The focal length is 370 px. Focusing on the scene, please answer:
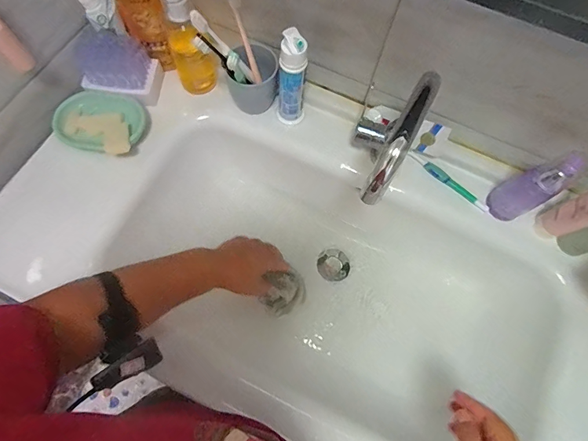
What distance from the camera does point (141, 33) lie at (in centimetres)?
55.9

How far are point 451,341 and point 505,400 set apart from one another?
102 mm

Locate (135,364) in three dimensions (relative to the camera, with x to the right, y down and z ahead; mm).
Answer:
(-173, 155, 413)

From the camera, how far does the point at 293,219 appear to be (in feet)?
2.17

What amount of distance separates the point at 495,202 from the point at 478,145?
0.09 m

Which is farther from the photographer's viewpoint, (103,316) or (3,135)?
(3,135)

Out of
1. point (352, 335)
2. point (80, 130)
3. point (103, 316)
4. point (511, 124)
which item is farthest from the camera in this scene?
point (352, 335)

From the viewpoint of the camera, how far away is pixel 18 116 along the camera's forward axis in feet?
1.80

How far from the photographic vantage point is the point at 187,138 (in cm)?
61.6

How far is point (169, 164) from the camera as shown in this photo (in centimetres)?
60.3

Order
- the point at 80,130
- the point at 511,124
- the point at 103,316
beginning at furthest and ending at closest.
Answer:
1. the point at 80,130
2. the point at 511,124
3. the point at 103,316

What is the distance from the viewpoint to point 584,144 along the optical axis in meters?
0.47

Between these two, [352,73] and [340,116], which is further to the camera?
[340,116]

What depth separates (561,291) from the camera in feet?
1.81

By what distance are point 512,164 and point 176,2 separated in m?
0.53

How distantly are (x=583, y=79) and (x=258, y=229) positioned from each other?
0.50m

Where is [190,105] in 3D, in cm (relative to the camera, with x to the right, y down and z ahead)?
(-17.9, -20.1, 62.1)

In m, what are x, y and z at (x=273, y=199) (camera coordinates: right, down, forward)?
(-0.037, -0.039, 0.644)

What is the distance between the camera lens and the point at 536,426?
52.8 cm

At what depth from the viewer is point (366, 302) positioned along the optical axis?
2.192 ft

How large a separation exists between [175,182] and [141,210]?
69 mm

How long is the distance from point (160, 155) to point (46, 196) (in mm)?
175

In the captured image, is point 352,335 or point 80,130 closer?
point 80,130
